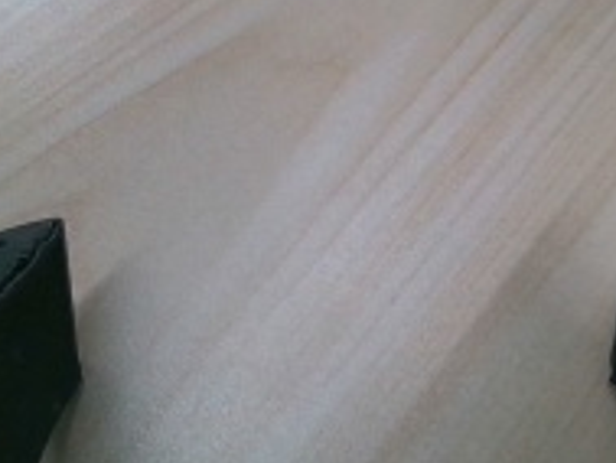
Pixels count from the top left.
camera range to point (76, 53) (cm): 13.1
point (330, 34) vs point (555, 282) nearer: point (555, 282)
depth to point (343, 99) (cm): 12.8
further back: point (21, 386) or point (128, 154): point (128, 154)
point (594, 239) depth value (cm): 11.7
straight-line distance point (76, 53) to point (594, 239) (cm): 9.8
